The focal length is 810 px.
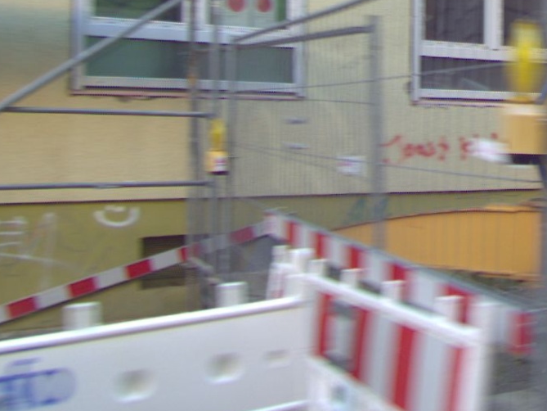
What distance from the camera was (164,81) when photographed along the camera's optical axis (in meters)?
6.46

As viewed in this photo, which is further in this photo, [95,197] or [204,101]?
[95,197]

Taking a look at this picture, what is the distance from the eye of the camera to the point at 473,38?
7133 mm

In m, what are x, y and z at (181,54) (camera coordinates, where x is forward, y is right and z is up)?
(6.34, -0.68, 1.11)

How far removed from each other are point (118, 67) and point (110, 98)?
23cm

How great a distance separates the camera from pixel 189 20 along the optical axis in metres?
6.24

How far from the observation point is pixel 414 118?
23.2 feet

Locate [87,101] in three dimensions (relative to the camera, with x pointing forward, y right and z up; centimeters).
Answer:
(632, -133, 76)

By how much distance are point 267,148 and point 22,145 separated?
177 cm

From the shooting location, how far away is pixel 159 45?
255 inches

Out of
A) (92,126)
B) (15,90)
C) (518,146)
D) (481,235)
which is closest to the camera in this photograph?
(518,146)

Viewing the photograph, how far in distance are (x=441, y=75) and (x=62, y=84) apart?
3.17 metres

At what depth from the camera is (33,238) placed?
247 inches

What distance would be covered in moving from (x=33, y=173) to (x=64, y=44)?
49.8 inches

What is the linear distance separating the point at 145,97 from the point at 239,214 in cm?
112

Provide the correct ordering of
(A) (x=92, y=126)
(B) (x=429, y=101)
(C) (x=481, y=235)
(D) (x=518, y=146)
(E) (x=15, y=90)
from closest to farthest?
(D) (x=518, y=146)
(C) (x=481, y=235)
(E) (x=15, y=90)
(A) (x=92, y=126)
(B) (x=429, y=101)

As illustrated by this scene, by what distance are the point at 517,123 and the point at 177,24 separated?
493 cm

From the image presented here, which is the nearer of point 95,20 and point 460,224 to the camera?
point 460,224

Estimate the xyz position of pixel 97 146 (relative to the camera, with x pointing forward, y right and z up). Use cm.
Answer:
(633, -125, 44)

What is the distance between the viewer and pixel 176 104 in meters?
6.46

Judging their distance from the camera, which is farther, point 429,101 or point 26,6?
point 429,101

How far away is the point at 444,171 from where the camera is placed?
23.5 feet

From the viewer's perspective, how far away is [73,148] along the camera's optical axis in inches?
247
